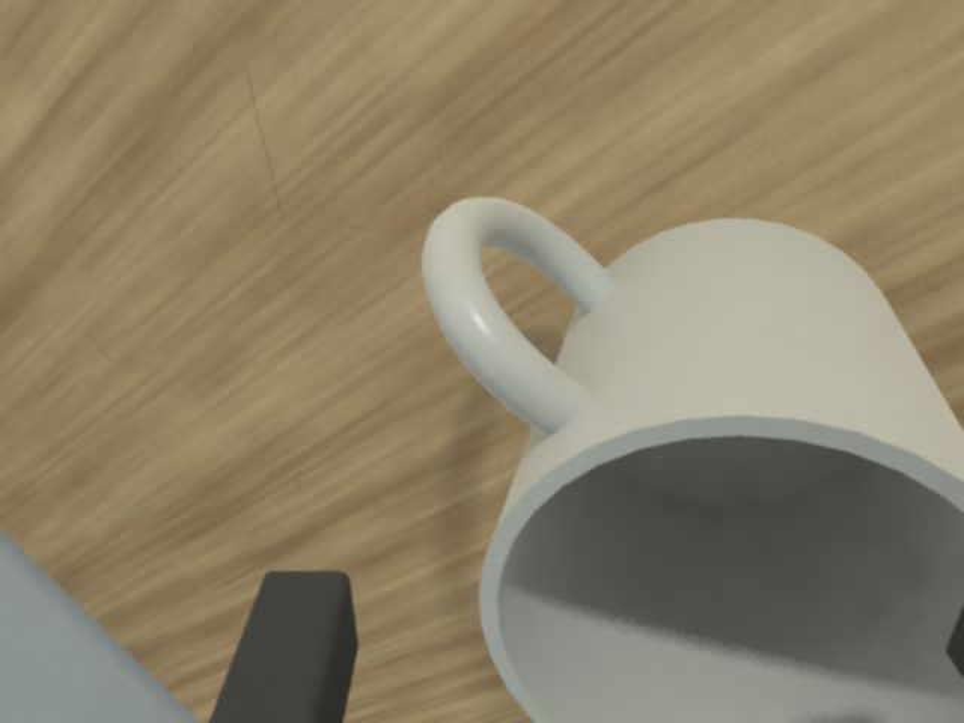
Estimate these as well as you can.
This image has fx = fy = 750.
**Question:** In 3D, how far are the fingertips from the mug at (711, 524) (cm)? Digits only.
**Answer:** 11

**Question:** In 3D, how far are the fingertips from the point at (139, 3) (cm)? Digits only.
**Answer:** 18

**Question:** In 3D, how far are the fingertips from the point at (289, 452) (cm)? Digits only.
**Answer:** 17

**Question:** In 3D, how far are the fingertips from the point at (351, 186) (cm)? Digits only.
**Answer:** 14

